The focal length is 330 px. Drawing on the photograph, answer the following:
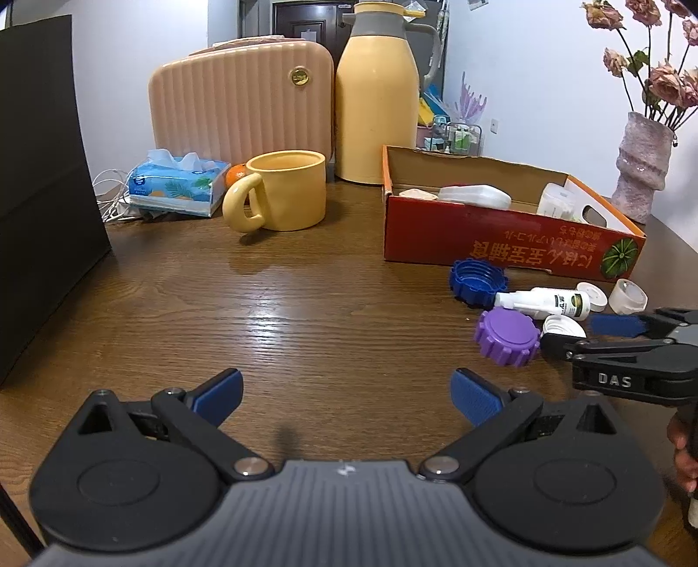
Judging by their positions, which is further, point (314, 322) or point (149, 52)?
point (149, 52)

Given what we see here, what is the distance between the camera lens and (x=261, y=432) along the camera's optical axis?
179 millimetres

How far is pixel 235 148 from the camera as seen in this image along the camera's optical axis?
464 millimetres

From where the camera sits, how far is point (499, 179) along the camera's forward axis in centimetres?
46.9

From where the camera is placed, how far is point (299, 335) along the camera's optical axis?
24.5cm

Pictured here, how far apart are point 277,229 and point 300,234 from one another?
1.20 inches

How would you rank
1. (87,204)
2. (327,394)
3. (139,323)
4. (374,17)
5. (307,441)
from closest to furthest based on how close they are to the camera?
(307,441)
(327,394)
(139,323)
(87,204)
(374,17)

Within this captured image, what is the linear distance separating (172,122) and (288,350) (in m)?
0.44

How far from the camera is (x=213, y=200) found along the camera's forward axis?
1.322ft

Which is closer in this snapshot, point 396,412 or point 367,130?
point 396,412

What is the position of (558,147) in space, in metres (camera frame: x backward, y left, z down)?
(-1.071, -0.888, -0.606)

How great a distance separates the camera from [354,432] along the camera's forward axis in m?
0.18

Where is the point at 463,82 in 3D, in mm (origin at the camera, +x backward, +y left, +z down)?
(-2022, -885, -1601)

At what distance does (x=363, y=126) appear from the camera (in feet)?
1.51

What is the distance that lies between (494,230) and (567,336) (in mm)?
130

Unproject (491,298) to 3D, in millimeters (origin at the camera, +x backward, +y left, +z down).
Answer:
(-258, -121, 6)

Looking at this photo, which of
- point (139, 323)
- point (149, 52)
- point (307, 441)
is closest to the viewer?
point (307, 441)

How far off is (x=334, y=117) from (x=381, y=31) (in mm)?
168

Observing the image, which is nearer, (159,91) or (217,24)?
(159,91)

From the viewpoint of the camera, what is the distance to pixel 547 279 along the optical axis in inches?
12.15

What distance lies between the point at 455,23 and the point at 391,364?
9.761ft

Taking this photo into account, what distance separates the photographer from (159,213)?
0.42 metres

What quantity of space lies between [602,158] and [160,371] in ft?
4.26
